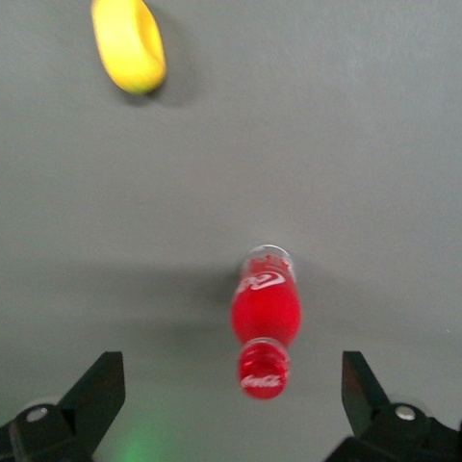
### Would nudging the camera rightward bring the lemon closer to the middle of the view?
no

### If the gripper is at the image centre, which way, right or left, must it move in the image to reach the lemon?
left

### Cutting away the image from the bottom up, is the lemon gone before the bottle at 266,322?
no

